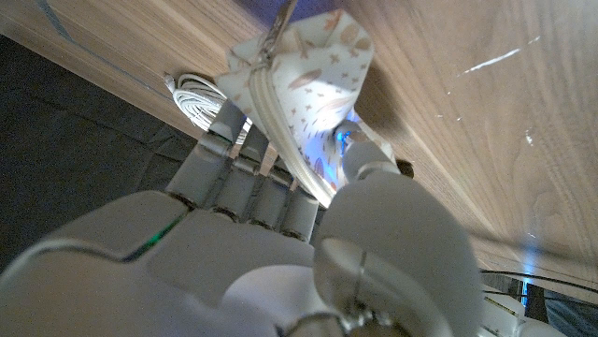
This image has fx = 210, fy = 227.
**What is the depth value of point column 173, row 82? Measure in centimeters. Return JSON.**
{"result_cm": 31.7}

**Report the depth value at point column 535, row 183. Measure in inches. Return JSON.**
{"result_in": 8.6}

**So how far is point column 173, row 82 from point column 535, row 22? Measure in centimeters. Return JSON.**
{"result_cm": 37.8}

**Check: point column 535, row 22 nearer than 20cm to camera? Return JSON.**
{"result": true}

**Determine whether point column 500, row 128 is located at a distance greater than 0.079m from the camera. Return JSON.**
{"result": true}

